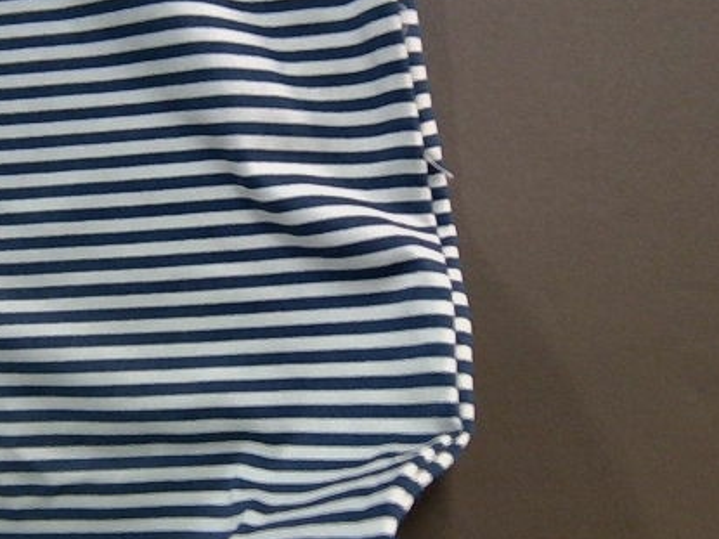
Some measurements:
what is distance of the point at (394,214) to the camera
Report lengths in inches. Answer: 7.4 in
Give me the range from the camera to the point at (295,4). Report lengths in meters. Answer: 0.195 m
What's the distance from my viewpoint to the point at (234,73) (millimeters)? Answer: 189 mm
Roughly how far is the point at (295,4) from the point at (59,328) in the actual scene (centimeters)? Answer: 9.8 cm
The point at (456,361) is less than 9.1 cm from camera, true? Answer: No
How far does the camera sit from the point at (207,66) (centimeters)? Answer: 18.9 cm
